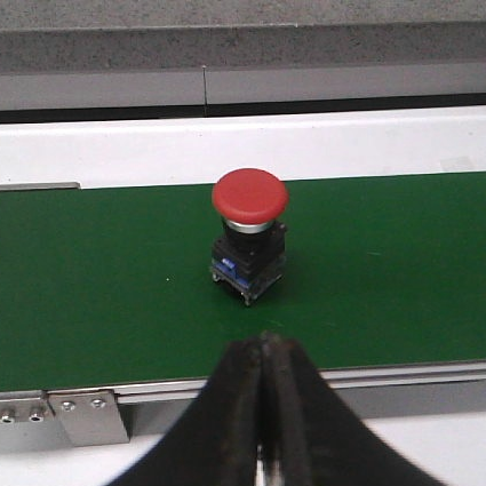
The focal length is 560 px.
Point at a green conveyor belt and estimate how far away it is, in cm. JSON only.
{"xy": [70, 288], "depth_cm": 33.2}
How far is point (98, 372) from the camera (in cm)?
29.7
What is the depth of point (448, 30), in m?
0.487
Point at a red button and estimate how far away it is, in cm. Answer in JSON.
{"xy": [251, 197], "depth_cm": 28.0}
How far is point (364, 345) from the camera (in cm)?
31.1
